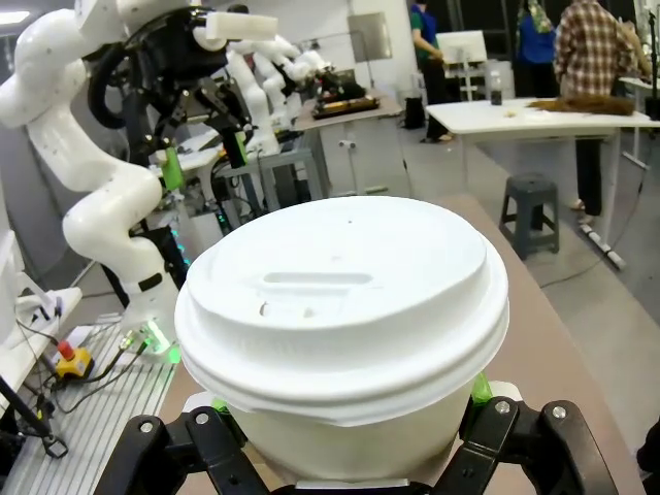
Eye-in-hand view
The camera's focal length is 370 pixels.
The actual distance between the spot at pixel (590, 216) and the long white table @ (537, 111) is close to 4.1 feet.
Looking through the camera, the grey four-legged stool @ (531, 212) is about 6.6 feet away.
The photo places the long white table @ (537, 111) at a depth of 4.9 feet.
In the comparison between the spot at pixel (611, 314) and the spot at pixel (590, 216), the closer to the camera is the spot at pixel (611, 314).
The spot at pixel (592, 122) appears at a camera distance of 4.3 feet.
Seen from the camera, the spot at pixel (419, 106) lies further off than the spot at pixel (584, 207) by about 8.2 feet.
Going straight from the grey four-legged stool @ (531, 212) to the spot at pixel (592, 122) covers 2.6 feet.
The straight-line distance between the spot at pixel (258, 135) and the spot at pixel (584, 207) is 7.8 feet.
